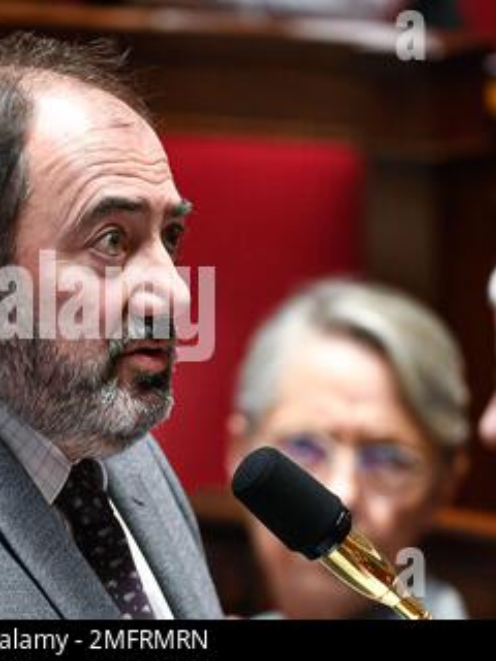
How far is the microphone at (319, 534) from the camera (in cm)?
530.4
